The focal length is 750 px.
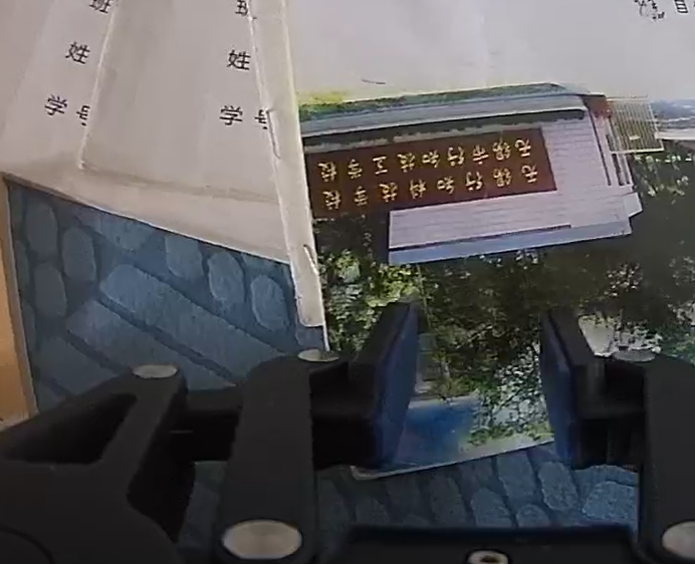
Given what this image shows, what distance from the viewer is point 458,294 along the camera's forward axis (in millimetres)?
181

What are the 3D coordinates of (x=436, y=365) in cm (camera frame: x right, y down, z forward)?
(2.0, 2.0, 17.6)

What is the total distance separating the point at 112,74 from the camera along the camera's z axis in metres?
0.180

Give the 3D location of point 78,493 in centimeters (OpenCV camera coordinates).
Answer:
(-2.7, 2.2, 7.0)

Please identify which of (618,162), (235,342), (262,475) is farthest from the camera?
(618,162)

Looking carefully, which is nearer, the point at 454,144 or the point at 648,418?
the point at 648,418

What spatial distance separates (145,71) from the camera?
0.598ft

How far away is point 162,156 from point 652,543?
0.148m

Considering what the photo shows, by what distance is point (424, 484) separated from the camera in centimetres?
16.9

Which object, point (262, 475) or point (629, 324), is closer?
point (262, 475)

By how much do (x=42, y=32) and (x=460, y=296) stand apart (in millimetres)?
127

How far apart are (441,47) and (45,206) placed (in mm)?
112

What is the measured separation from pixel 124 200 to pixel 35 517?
0.389 ft

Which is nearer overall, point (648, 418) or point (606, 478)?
point (648, 418)

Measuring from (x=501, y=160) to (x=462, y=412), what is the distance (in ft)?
0.219

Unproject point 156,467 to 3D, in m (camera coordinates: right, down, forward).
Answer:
(-0.022, 0.021, 0.082)

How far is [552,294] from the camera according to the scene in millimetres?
185

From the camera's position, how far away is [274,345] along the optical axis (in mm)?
172

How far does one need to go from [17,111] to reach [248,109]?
0.060 metres

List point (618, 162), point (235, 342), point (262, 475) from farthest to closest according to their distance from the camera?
point (618, 162) > point (235, 342) > point (262, 475)

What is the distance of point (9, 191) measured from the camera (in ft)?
0.559

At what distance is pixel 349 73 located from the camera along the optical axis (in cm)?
19.1

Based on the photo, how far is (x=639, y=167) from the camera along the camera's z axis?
19.9cm
